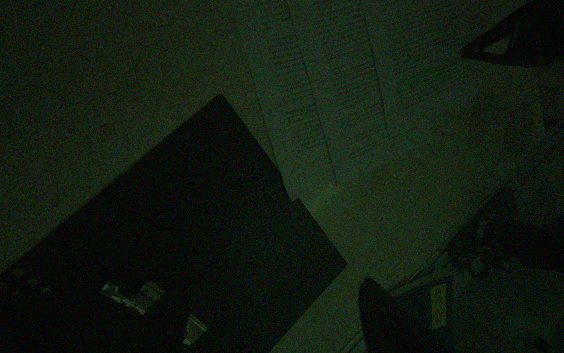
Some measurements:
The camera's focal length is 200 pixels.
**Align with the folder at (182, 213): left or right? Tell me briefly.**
Going by the photo, left.

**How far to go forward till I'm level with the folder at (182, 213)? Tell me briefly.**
Approximately 5 inches.

